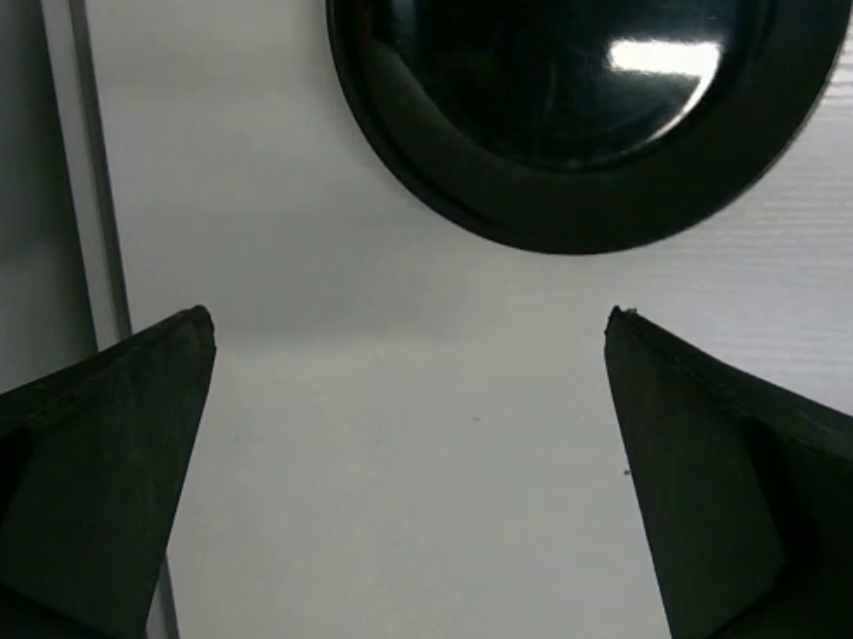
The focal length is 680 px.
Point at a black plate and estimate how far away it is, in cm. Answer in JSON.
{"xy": [587, 18], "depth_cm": 20.1}
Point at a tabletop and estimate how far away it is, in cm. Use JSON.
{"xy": [398, 520], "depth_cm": 27.1}
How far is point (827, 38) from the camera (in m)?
0.20
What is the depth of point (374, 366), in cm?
24.9
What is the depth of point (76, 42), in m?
0.22
